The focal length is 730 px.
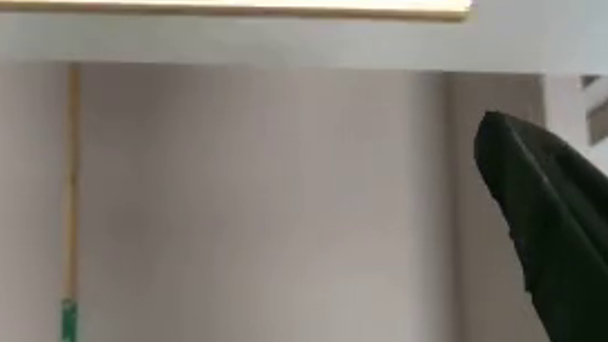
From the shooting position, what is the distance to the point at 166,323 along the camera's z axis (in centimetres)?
44.8

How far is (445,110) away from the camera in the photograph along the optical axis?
48.5 centimetres

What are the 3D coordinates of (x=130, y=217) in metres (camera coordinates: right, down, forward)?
(-0.111, 0.030, 0.457)

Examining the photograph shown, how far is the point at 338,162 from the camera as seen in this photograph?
47.4cm

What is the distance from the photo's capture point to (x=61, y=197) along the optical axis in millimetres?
452

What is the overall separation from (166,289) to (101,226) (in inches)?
2.25

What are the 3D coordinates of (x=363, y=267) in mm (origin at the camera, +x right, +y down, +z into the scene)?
(33, 58, 466)

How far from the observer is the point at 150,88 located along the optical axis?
47.2cm

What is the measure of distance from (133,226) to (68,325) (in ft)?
0.24

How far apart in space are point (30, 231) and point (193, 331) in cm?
12.1

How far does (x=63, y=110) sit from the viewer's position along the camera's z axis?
18.20 inches

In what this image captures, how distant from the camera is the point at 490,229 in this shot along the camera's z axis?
438mm

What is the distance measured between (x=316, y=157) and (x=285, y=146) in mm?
21

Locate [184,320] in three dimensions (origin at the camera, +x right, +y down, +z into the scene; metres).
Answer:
(-0.075, 0.092, 0.450)

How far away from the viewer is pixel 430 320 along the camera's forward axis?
1.519 ft

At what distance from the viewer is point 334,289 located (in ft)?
1.51

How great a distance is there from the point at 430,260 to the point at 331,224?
6.2 cm

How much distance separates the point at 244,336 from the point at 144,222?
9.4cm
